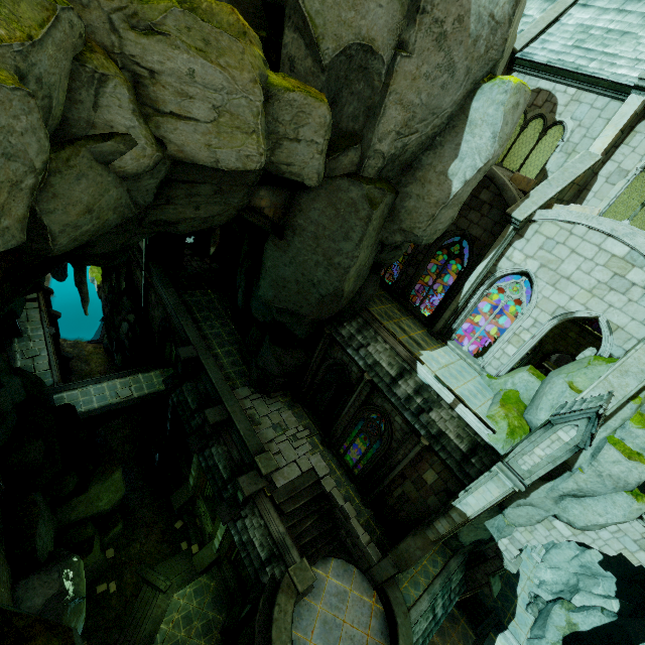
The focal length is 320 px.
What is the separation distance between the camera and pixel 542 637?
69.3ft

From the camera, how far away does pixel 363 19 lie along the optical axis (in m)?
8.64

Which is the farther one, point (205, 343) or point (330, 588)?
point (205, 343)

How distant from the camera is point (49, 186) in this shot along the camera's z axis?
5.36 meters

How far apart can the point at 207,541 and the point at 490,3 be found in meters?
27.6

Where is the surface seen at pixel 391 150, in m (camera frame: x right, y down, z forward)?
(2.19, -5.46, 10.25)

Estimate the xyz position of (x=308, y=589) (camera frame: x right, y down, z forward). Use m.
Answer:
(-0.59, 11.56, 13.98)

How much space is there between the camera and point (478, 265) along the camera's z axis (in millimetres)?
13852

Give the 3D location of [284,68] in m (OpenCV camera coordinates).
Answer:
(-1.12, -7.57, 9.59)

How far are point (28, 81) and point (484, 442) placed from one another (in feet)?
49.6

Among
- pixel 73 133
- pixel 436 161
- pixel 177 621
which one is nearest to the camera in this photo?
pixel 73 133

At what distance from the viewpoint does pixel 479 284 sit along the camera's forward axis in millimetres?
14430

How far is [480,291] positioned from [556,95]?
904 cm

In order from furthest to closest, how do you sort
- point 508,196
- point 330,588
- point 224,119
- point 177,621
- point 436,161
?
point 177,621, point 330,588, point 508,196, point 436,161, point 224,119

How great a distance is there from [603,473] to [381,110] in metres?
13.9

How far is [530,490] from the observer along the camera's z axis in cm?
1268

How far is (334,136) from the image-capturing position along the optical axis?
35.3ft

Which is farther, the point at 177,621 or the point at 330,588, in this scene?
the point at 177,621

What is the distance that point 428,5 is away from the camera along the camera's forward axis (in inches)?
326

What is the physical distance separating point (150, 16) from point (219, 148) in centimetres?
244

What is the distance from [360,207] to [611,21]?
48.0 feet

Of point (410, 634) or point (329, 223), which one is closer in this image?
point (329, 223)

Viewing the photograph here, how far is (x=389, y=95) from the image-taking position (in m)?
9.38
